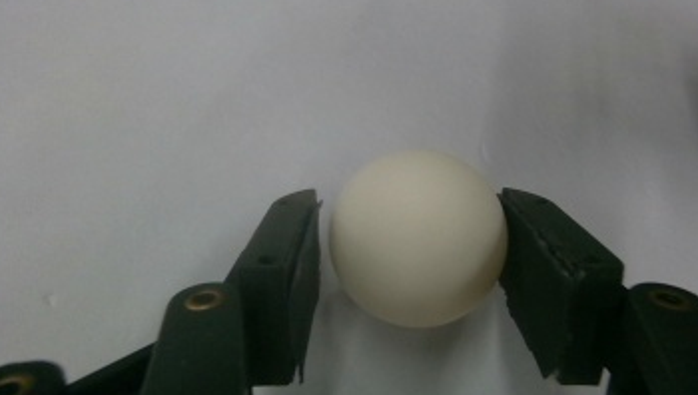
what is distance of pixel <122, 270> to the camera
Answer in a sentence. The camera is 0.112 m from pixel <122, 270>.
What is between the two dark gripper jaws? A cream-white ball
Does pixel <344, 128> appear deeper in the image than the cream-white ball at pixel <417, 236>? (yes/no) Yes.
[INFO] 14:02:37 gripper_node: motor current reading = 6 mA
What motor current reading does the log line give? The log line gives a motor current reading of 6 mA.
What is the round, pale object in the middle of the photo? A ball
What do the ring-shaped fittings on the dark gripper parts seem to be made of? Brass-coloured metal
Give the depth of pixel <501, 2> relative to the camera. Tell me briefly. Estimated at 0.200 m.
In this picture, how far from the camera is pixel <134, 250>? Tell me briefly. Estimated at 0.115 m.
